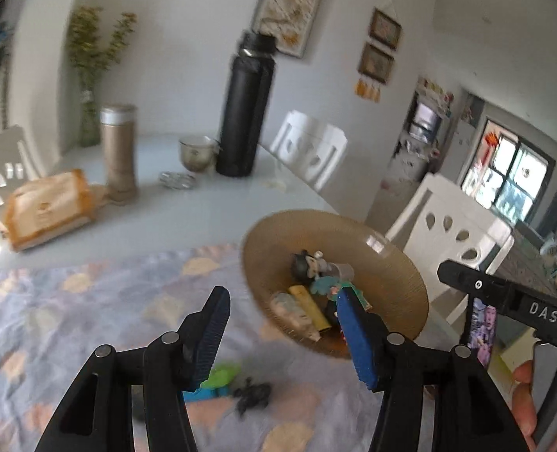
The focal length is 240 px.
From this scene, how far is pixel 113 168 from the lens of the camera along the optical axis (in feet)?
1.236

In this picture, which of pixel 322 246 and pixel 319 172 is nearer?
pixel 322 246

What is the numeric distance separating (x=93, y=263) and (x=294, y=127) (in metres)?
0.868

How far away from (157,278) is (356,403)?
11.91 inches

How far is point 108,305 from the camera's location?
9.36 inches

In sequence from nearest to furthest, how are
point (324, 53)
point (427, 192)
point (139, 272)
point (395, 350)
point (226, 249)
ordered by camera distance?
point (395, 350), point (139, 272), point (226, 249), point (427, 192), point (324, 53)

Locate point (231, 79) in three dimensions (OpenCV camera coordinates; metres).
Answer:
(-0.115, -0.360, 0.504)

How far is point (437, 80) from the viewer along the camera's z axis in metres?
3.115

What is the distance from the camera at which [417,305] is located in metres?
0.279

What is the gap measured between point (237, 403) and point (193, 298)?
0.487 ft

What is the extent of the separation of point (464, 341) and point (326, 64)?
122.6 cm

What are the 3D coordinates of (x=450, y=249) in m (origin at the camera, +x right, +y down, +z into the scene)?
(0.523, 0.068, 0.595)

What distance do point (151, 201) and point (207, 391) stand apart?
393mm

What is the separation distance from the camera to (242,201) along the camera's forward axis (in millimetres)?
533

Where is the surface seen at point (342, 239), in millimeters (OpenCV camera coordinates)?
(111, 23, 406)

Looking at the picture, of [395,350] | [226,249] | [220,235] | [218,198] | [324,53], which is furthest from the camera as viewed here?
[324,53]

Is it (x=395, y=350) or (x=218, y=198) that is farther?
(x=218, y=198)

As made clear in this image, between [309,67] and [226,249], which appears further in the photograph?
[309,67]

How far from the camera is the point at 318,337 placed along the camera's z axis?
0.268 meters

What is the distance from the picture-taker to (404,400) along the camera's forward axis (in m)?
0.044

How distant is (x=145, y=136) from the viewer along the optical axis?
806 millimetres

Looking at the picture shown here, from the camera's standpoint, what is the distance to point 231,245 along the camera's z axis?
0.397 metres

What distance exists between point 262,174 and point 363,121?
3.145 ft
